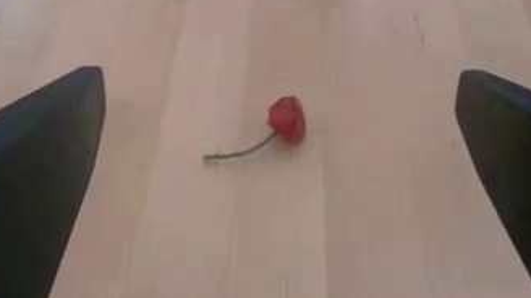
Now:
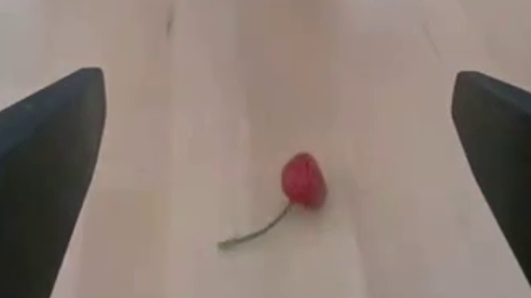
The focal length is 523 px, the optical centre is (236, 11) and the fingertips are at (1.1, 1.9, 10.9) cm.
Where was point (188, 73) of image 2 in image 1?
[200, 19]
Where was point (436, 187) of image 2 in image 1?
[400, 144]
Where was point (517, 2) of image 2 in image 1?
[501, 12]
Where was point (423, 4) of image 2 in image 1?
out of view
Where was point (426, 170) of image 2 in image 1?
[394, 130]
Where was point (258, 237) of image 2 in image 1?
[239, 157]
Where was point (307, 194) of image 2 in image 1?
[289, 130]
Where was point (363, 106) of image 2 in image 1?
[350, 70]
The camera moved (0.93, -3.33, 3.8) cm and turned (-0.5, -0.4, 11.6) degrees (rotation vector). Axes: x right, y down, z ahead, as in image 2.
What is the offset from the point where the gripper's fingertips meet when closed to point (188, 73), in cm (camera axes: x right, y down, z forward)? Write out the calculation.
In image 1: (200, 19)
Lens distortion: small
Without the rotation = (200, 19) rotated by (0.5, 0.4, -11.6) degrees = (206, 21)
Disparity in y = 21 - 73 = -52 px
Pixels from centre = 21 - 11 = 10 px
Depth = (focal length * move down - pixels from centre * move ahead) / disparity = (523 * (-3.33) - 10 * 3.8) / (-52) = (-1741.59 - 38) / (-52) = -1779.59 / (-52) = 34.2 cm
Right of the camera = (x - centre x) * depth / focal length = (188 - 236) * 34.2 / 523 = -3.1 cm
Down from the camera = (y - centre y) * depth / focal length = (73 - 11) * 34.2 / 523 = 4.1 cm
From the fingertips = (right, down, depth) - fingertips = (-3.1, 4.1, 34.2) - (1.1, 1.9, 10.9) = (-4.2, 2.2, 23.3) cm
Would closing now pinch that exact spot? no
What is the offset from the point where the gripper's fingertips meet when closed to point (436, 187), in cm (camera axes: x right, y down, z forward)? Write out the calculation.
In image 1: (400, 144)
Lens distortion: small
Without the rotation = (400, 144) rotated by (0.5, 0.4, -11.6) degrees = (427, 103)
Disparity in y = 103 - 187 = -84 px
Pixels from centre = 103 - 11 = 92 px
Depth = (focal length * move down - pixels from centre * move ahead) / disparity = (523 * (-3.33) - 92 * 3.8) / (-84) = (-1741.59 - 349.6) / (-84) = -2091.19 / (-84) = 24.9 cm
Right of the camera = (x - centre x) * depth / focal length = (436 - 236) * 24.9 / 523 = 9.5 cm
Down from the camera = (y - centre y) * depth / focal length = (187 - 11) * 24.9 / 523 = 8.4 cm
From the fingertips = (right, down, depth) - fingertips = (9.5, 8.4, 24.9) - (1.1, 1.9, 10.9) = (8.4, 6.5, 14.0) cm
Would closing now pinch that exact spot? no
